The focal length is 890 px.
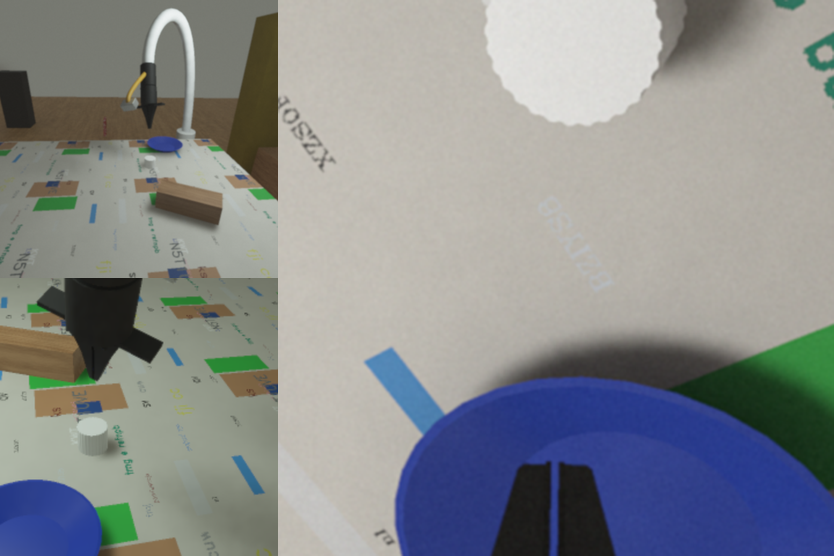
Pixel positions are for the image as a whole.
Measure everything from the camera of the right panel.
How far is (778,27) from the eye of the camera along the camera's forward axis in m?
0.202

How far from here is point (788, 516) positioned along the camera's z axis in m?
0.253

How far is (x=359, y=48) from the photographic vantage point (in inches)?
9.20

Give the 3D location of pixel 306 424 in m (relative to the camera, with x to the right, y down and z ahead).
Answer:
(-0.086, 0.051, 0.308)

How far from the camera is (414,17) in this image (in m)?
0.225

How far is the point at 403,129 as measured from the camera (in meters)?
0.242

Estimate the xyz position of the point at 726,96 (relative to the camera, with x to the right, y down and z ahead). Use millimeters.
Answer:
(40, -43, 213)

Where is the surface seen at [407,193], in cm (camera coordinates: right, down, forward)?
(-4.2, -2.4, 25.1)

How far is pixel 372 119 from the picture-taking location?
0.243 metres

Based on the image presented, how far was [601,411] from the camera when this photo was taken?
0.833ft

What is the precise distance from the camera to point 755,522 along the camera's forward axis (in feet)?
0.876

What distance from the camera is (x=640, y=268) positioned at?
0.792ft
